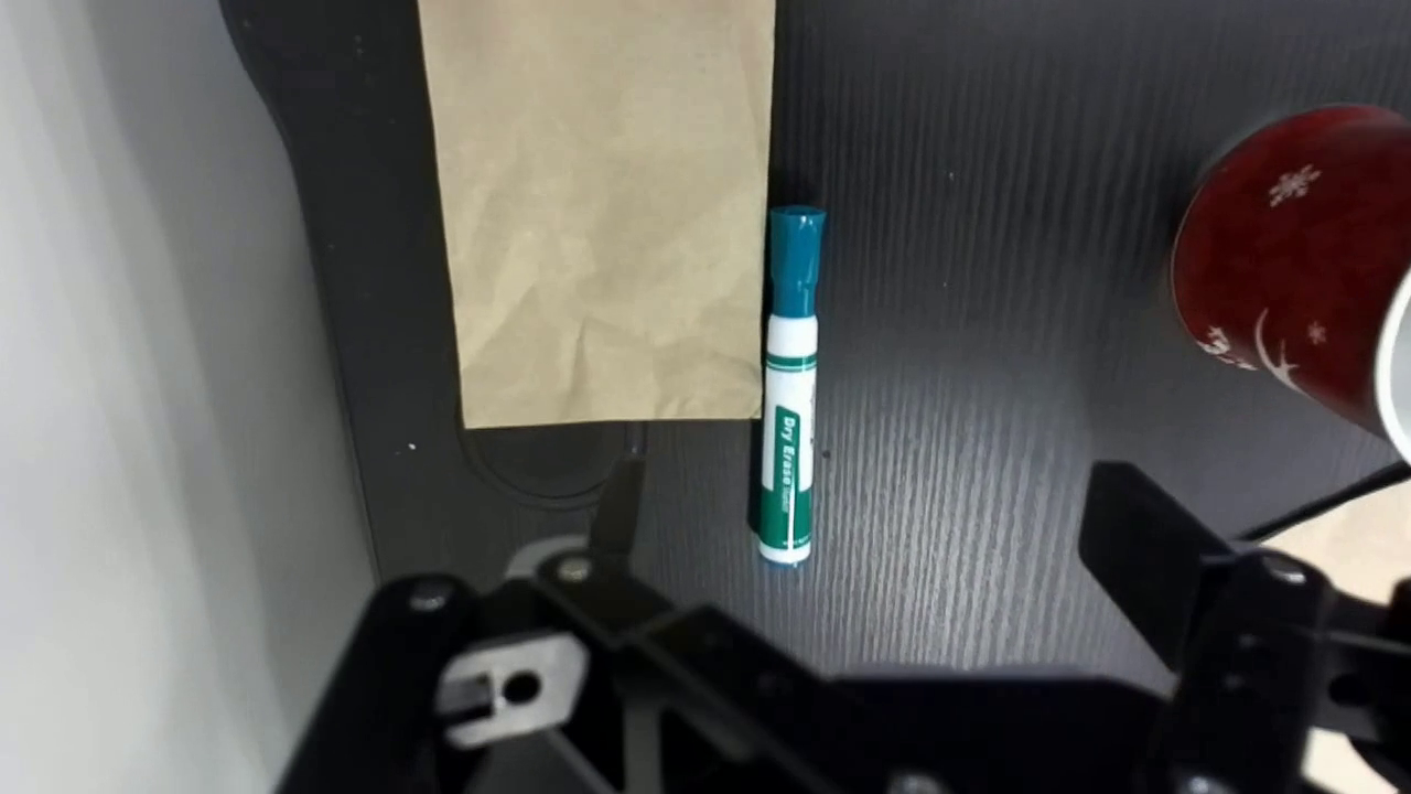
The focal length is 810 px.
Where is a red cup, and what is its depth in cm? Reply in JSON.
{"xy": [1291, 257], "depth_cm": 22.9}
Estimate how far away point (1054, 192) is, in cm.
27.2
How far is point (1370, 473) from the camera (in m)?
0.314
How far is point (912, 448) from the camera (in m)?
0.308
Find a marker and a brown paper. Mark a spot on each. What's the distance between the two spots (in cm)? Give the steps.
Marker: pixel (796, 222), depth ~ 25.6 cm
Brown paper: pixel (600, 95), depth ~ 25.7 cm
Difference in the image plane ~ 7.4 cm
Depth difference = 25.7 - 25.6 = 0.1 cm
Distance = sqrt(difference in the image plane**2 + depth difference**2) = sqrt(7.4**2 + 0.1**2) = 7.4 cm
